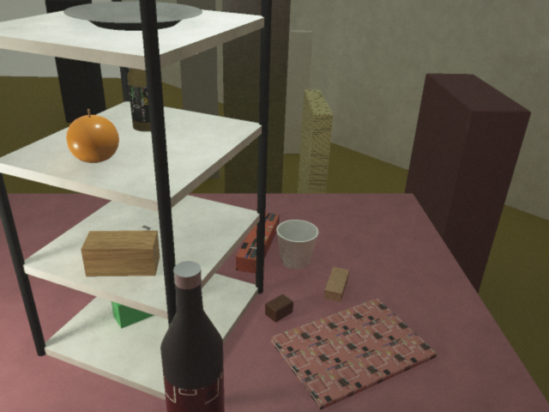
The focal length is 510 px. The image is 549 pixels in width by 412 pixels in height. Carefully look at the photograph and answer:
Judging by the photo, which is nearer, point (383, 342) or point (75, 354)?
point (75, 354)

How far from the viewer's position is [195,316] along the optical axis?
22.88 inches

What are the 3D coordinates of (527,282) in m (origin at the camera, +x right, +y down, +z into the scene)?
(1.193, 0.361, 2.378)

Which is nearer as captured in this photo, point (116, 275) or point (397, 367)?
point (116, 275)

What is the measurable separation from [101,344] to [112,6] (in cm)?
53.5

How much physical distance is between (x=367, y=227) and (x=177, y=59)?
0.786 metres

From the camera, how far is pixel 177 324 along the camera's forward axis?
58.7cm

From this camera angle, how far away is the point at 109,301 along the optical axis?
943mm

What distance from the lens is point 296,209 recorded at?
4.256 ft

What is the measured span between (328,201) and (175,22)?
781 mm

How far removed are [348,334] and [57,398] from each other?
0.483m

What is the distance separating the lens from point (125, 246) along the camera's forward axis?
2.362 ft

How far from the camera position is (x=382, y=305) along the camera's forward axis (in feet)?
3.172

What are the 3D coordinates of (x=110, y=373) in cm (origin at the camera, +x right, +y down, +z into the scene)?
(-25.9, 26.5, 79.7)

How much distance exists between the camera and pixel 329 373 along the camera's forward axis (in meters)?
0.817

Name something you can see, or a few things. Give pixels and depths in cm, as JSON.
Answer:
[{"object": "bottle", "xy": [192, 349], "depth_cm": 58.6}, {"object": "box", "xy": [336, 284], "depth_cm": 99.9}, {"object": "plate", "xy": [130, 15], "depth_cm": 69.8}, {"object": "book", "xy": [351, 351], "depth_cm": 86.1}]

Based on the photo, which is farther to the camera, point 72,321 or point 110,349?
point 72,321

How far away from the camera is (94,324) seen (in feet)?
2.921
